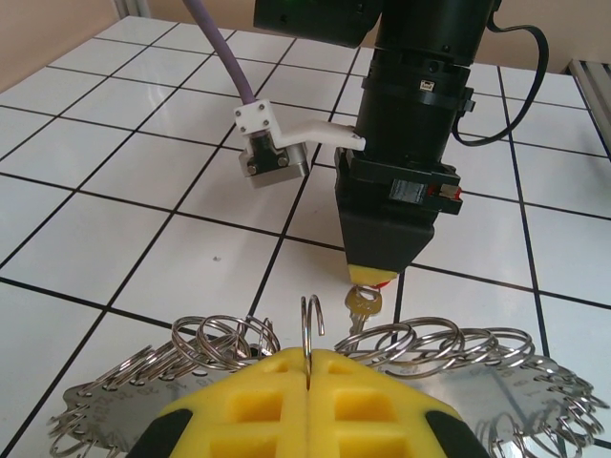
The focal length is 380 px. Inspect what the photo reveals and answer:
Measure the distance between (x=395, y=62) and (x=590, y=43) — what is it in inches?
21.43

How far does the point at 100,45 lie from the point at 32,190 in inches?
12.61

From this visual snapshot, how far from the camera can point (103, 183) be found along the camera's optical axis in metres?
0.35

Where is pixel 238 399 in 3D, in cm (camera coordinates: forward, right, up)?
(7.2, -1.2, -3.2)

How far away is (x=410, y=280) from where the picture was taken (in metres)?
0.29

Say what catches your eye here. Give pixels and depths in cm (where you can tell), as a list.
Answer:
- key [361,306]: 27.0 cm
- keyring [313,323]
- purple cable [223,47]

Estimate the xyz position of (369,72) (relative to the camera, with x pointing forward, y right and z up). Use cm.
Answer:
(19.7, 3.5, 8.3)

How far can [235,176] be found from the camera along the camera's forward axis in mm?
365

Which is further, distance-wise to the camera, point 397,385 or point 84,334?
point 84,334

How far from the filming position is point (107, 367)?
24.0cm

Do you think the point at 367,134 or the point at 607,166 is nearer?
the point at 367,134

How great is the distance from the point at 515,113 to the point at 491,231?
214 millimetres

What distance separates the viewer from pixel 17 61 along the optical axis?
502 mm

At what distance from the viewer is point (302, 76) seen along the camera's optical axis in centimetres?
50.1

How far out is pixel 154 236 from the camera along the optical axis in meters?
0.31

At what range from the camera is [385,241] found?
22.7 centimetres

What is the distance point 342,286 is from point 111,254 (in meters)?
0.18
